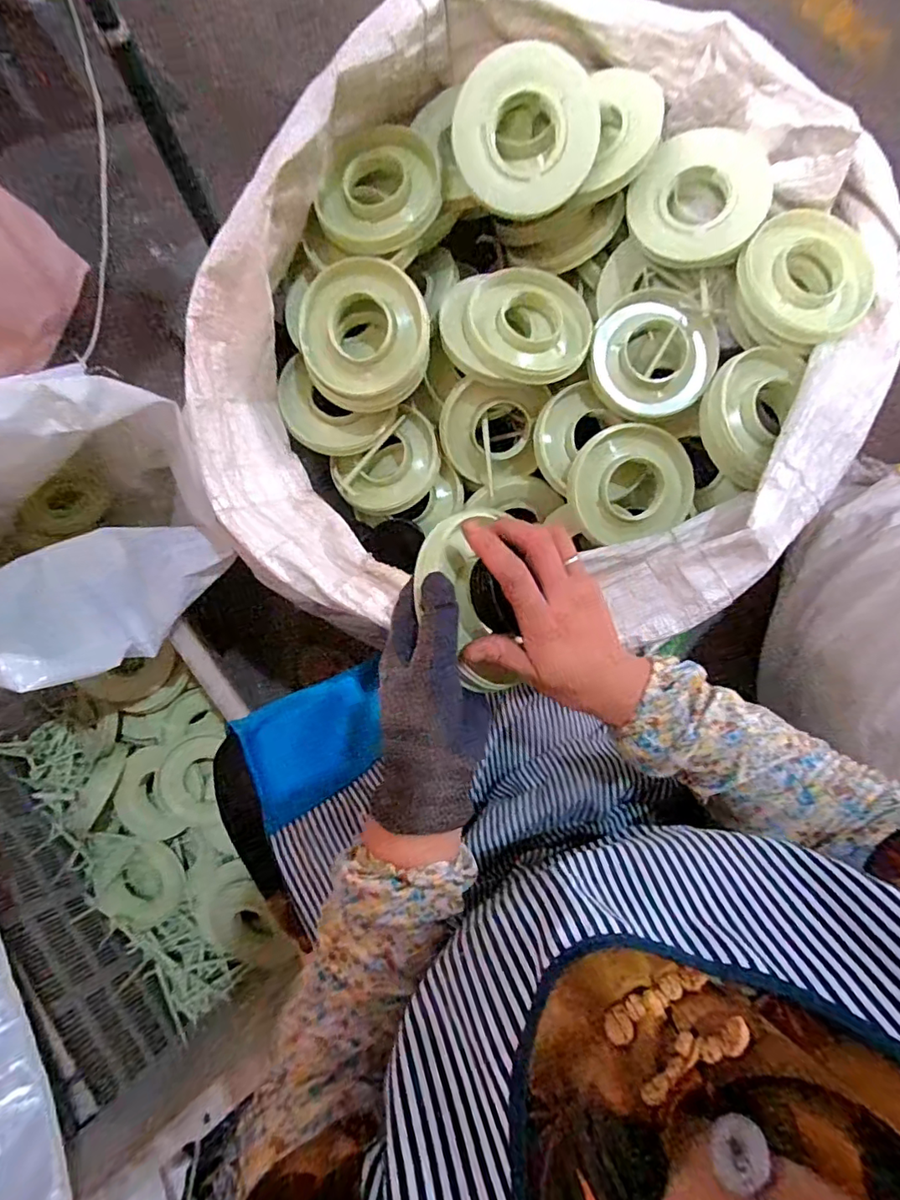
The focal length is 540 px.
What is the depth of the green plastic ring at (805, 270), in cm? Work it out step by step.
Edges: (805, 208), (805, 349)
Physical span: about 14.3 cm
Apparent span = 349 - 208 = 141 px
Distance from the camera = focal length * physical span / apparent span = 540 * 14.3 / 141 = 54.8 cm
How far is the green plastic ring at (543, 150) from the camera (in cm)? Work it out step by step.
Edges: (525, 40), (525, 221)
Physical span: about 16.7 cm
Apparent span = 221 - 40 = 181 px
Distance from the camera = focal length * physical span / apparent span = 540 * 16.7 / 181 = 49.8 cm
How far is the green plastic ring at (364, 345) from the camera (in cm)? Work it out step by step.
Edges: (364, 257), (364, 414)
Physical span: about 16.1 cm
Apparent span = 414 - 257 = 157 px
Distance from the camera = focal length * physical span / apparent span = 540 * 16.1 / 157 = 55.4 cm
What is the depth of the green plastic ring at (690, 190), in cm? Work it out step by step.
Edges: (626, 198), (772, 198)
Physical span: about 14.4 cm
Apparent span = 772 - 626 = 146 px
Distance from the camera = focal length * physical span / apparent span = 540 * 14.4 / 146 = 53.3 cm
